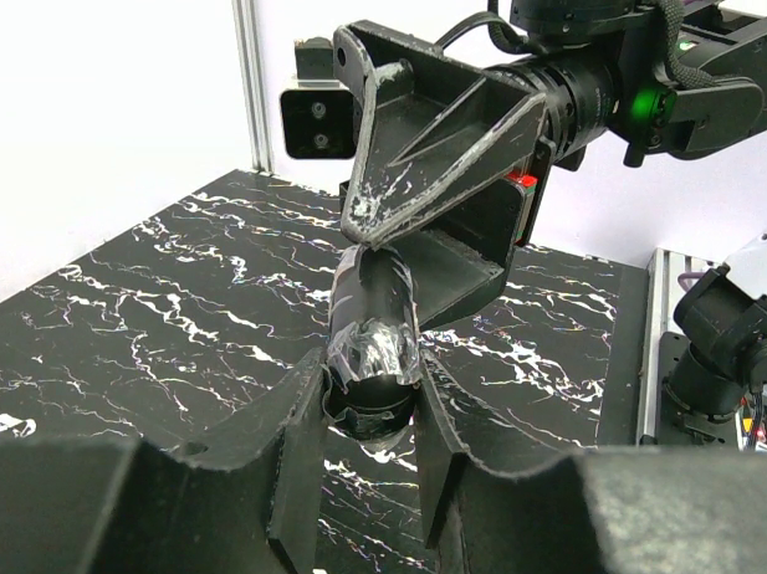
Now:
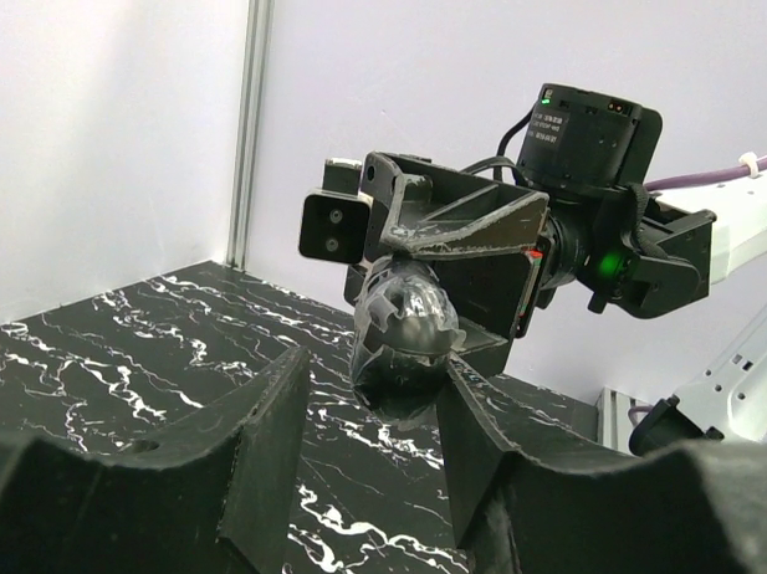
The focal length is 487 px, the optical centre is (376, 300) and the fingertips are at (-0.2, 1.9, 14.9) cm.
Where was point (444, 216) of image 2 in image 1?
[421, 145]
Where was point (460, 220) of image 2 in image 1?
[442, 141]
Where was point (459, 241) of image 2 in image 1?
[431, 204]
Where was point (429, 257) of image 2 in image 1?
[396, 238]
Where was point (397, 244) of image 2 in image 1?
[357, 237]
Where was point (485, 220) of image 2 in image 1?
[462, 164]
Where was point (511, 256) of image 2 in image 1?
[501, 181]
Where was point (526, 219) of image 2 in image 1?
[517, 135]
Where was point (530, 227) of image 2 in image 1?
[524, 141]
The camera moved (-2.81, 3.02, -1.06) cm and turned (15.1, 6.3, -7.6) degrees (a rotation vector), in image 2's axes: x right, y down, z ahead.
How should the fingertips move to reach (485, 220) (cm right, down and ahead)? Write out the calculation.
In image 1: (462, 164)
Lens distortion: small
Without the rotation = (462, 164) rotated by (-15.1, -6.3, 7.6) degrees = (414, 305)
Parallax in y = 305 - 220 = 85 px
Pixels from centre = 305 - 300 = 5 px
Depth = (focal length * move down - pixels from centre * move ahead) / parallax = (487 * 3.02 - 5 * (-1.06)) / 85 = (1470.74 - (-5.3)) / 85 = 1476.04 / 85 = 17.4 cm
Right of the camera = (x - centre x) * depth / focal length = (485 - 376) * 17.4 / 487 = 3.9 cm
Down from the camera = (y - centre y) * depth / focal length = (220 - 300) * 17.4 / 487 = -2.9 cm
Offset = (right, down, depth) - fingertips = (3.9, -2.9, 17.4) - (-0.2, 1.9, 14.9) = (4.1, -4.8, 2.5) cm
Is that point where the fingertips would close? no
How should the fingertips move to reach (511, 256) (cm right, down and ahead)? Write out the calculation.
In image 1: (501, 181)
Lens distortion: small
Without the rotation = (501, 181) rotated by (-15.1, -6.3, 7.6) degrees = (448, 326)
Parallax in y = 326 - 256 = 70 px
Pixels from centre = 326 - 300 = 26 px
Depth = (focal length * move down - pixels from centre * move ahead) / parallax = (487 * 3.02 - 26 * (-1.06)) / 70 = (1470.74 - (-27.56)) / 70 = 1498.3 / 70 = 21.4 cm
Right of the camera = (x - centre x) * depth / focal length = (511 - 376) * 21.4 / 487 = 5.9 cm
Down from the camera = (y - centre y) * depth / focal length = (256 - 300) * 21.4 / 487 = -1.9 cm
Offset = (right, down, depth) - fingertips = (5.9, -1.9, 21.4) - (-0.2, 1.9, 14.9) = (6.1, -3.8, 6.5) cm
Is that point where the fingertips would close? no
